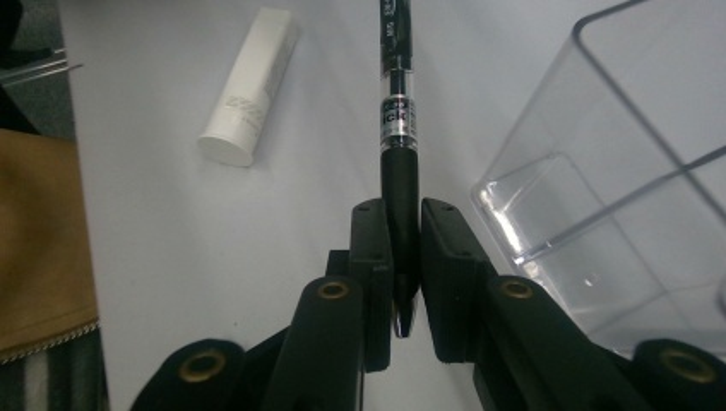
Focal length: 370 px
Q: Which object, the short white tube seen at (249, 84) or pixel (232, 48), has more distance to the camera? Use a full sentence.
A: Measured from the camera, the farther of the short white tube seen at (249, 84) and pixel (232, 48) is pixel (232, 48).
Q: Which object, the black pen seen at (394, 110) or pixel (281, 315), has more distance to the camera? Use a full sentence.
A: Measured from the camera, the farther of the black pen seen at (394, 110) and pixel (281, 315) is pixel (281, 315).
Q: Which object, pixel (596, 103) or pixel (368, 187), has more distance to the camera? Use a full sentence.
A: Measured from the camera, the farther of pixel (596, 103) and pixel (368, 187) is pixel (368, 187).
